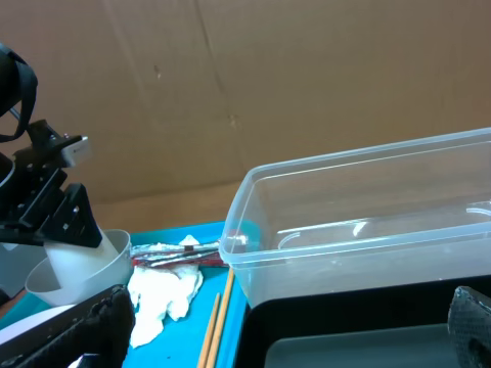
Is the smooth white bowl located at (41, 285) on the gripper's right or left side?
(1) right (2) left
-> (2) left
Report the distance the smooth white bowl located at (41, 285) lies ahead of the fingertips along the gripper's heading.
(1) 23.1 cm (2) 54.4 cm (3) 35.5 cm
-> (1) 23.1 cm
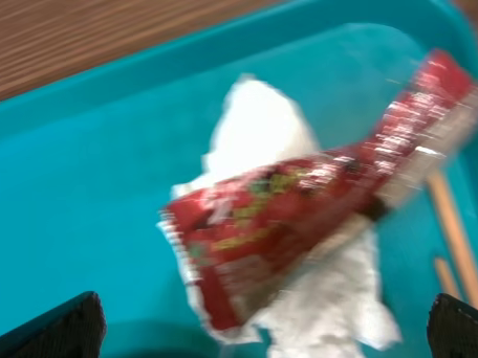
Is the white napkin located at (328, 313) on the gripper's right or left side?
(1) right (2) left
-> (1) right
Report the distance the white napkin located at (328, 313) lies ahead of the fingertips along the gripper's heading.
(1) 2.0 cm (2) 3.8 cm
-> (2) 3.8 cm
